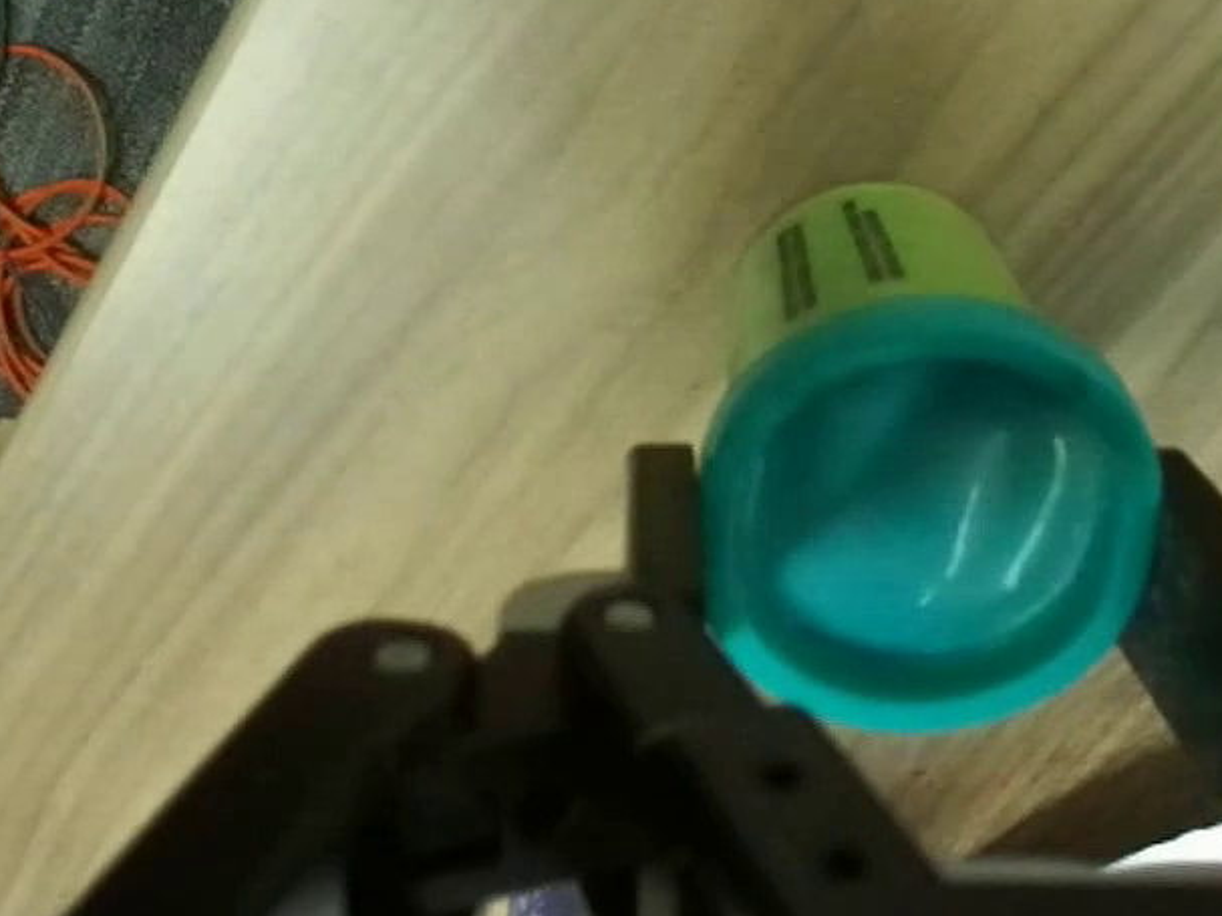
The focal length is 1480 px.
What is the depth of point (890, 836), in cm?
9.1
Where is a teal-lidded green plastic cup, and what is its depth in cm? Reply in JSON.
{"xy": [931, 470], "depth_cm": 15.3}
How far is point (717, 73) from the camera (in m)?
0.19
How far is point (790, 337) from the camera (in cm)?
15.1
